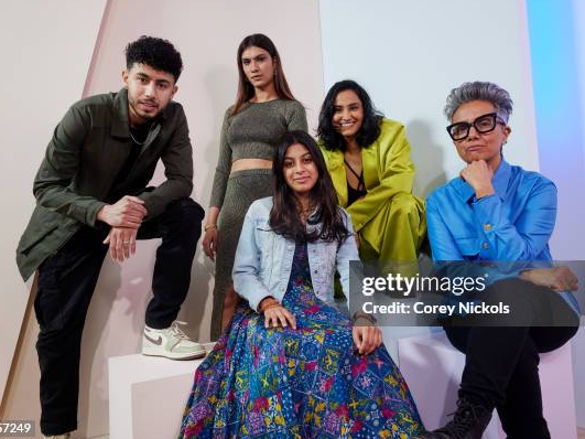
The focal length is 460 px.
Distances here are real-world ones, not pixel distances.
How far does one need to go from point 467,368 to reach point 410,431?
9.7 inches

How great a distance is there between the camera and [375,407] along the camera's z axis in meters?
1.35

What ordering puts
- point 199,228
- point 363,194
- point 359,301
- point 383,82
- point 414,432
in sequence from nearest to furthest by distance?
point 414,432
point 359,301
point 199,228
point 363,194
point 383,82

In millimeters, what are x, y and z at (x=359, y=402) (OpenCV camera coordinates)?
(197, 534, 1358)

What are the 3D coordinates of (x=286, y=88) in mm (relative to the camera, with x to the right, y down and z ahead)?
(-28, -659, 2338)

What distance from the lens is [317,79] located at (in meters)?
3.23

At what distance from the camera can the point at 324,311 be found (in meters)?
1.54

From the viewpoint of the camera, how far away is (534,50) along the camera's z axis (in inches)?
96.5

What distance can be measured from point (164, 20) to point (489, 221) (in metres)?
1.97

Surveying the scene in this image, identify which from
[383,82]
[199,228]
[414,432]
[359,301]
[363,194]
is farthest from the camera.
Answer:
[383,82]

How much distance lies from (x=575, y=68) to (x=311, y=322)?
188 cm

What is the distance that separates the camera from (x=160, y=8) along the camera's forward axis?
8.16ft

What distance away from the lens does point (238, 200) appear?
7.14ft

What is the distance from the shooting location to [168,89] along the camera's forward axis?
5.89 ft

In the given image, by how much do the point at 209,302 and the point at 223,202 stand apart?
59 cm

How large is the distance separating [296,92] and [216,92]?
65 centimetres

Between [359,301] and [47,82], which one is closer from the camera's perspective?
[359,301]

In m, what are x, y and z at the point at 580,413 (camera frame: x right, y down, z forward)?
(1.38, 0.93, 2.23)

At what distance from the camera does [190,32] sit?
2.60 meters

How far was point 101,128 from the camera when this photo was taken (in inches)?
68.4

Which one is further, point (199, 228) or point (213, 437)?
point (199, 228)

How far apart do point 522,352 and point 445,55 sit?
65.1 inches

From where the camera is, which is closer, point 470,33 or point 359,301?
point 359,301
